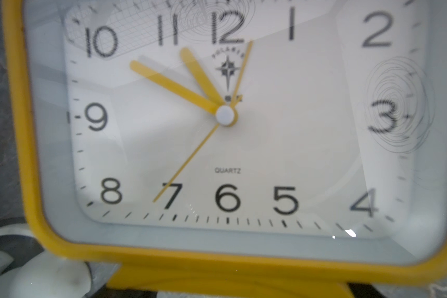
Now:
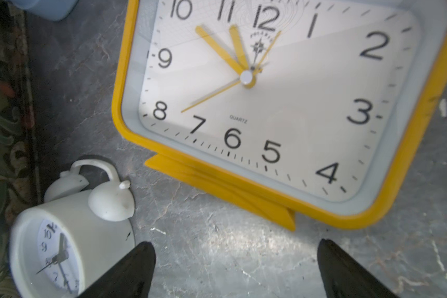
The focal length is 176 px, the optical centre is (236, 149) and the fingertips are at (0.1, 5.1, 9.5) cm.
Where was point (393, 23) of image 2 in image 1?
out of view
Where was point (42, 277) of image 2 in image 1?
out of view
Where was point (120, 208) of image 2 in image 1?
[68, 289]
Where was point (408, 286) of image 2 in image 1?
[440, 293]
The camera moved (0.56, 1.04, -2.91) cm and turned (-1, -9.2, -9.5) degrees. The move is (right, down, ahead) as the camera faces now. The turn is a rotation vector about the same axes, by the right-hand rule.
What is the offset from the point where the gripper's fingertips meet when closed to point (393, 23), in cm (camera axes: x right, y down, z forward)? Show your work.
In image 1: out of view, so can't triangulate
Depth: about 8.4 cm
Right of the camera: about 7.5 cm
Down from the camera: about -5.6 cm
From the fingertips = (right, down, depth) - fingertips = (7.5, -5.6, 8.4) - (0.1, 5.1, 9.5) = (7.4, -10.7, -1.1) cm
Would closing now pinch that exact spot? no
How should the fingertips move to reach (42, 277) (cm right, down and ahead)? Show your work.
In image 1: out of view, so can't triangulate
Depth: about 14.9 cm
Right of the camera: about -16.5 cm
Down from the camera: about 10.1 cm
From the fingertips = (right, down, depth) - fingertips = (-16.5, 10.1, 14.9) - (0.1, 5.1, 9.5) = (-16.6, 5.0, 5.4) cm
Would closing now pinch that exact spot? no
